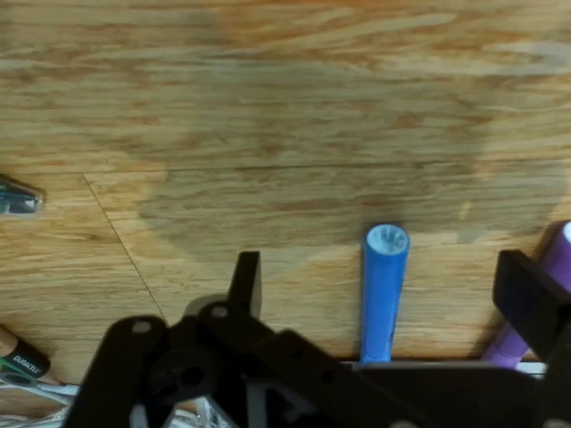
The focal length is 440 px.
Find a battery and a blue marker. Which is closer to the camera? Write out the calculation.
Battery: at (19, 354), depth ≈ 27.6 cm
Blue marker: at (382, 292), depth ≈ 19.3 cm
Compare the depths: 19.3 < 27.6
Closer to the camera: blue marker
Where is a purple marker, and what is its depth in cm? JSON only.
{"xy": [569, 261], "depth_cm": 17.2}
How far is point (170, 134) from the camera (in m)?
0.157
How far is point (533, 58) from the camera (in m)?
0.129
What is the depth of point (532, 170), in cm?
15.9
